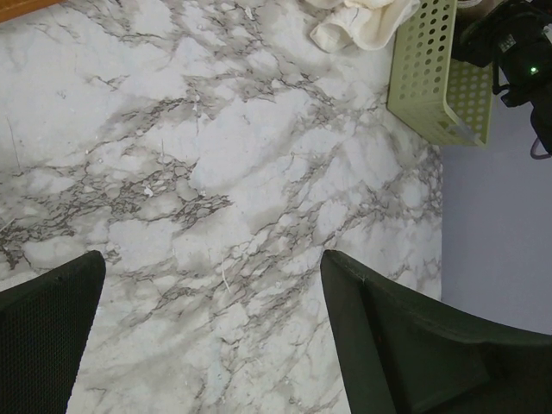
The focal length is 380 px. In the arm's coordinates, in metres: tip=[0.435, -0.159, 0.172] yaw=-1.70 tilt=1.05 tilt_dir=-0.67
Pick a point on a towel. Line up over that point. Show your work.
Towel: pixel (365, 21)
Where the gripper would land: (71, 231)
Gap right in the image ≈ 0.335 m
Gap up in the image ≈ 0.236 m
Image right, in the arm's axes = (cos(yaw), sin(yaw)) = (cos(-1.70), sin(-1.70)) = (-0.129, -0.992)
Image up, in the arm's axes = (-sin(yaw), cos(yaw)) = (0.992, -0.129)
Move = gap right * image right + gap up * image up = 0.335 * (-0.129, -0.992) + 0.236 * (0.992, -0.129) = (0.191, -0.363) m
Goal = tip + move = (0.435, -0.159) + (0.191, -0.363) = (0.626, -0.522) m
Distance to move = sqrt(0.191^2 + (-0.363)^2) = 0.410 m
Lined up already (within 0.02 m)? 0.410 >= 0.02, so no
